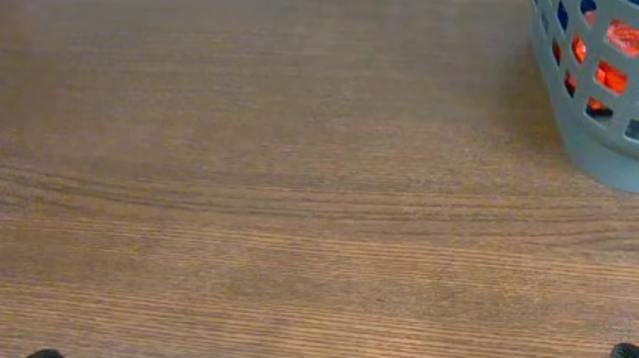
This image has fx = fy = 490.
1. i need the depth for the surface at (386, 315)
It's 0.235m away.
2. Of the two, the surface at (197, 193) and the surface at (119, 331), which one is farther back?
I'd go with the surface at (197, 193).
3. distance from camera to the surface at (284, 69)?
Roughly 0.389m from the viewpoint.
